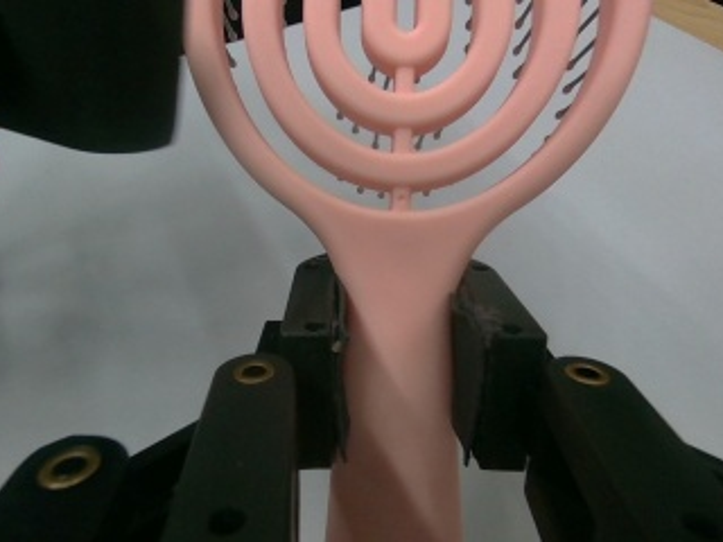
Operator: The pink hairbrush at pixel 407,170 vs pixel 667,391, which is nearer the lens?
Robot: The pink hairbrush at pixel 407,170
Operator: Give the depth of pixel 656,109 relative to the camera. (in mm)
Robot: 299 millimetres
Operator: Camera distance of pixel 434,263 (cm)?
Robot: 7.3 centimetres
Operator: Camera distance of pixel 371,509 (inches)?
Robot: 3.1 inches
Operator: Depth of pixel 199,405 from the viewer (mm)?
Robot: 192 millimetres
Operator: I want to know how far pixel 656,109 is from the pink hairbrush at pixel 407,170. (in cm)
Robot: 29.9 centimetres
